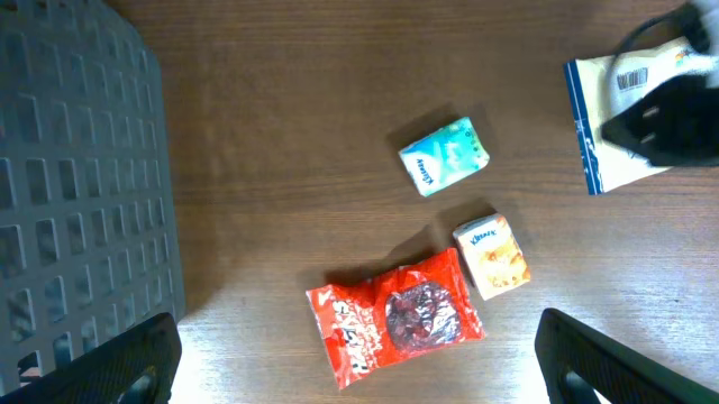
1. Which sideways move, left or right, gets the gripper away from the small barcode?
left
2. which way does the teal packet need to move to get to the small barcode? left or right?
right
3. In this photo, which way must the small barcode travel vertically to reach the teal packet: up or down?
down
